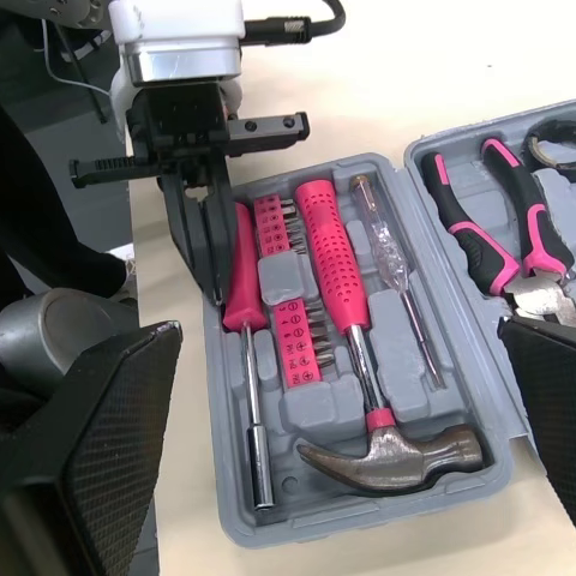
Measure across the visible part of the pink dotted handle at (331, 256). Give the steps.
True size ≈ 2.1 cm
Endpoints: (313, 262), (351, 251)
Size in pixels = √((351 − 313)² + (262 − 251)²) = 40 px
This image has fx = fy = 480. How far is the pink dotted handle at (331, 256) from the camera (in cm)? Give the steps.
Depth = focal length × true size ÷ size in pixels = 480 × 2.1 ÷ 40 = 25.2 cm
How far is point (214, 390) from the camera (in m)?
0.221
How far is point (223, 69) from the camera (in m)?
0.176
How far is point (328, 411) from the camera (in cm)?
20.6
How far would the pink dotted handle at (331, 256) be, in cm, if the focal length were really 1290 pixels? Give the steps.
Depth = focal length × true size ÷ size in pixels = 1290 × 2.1 ÷ 40 = 67.7 cm
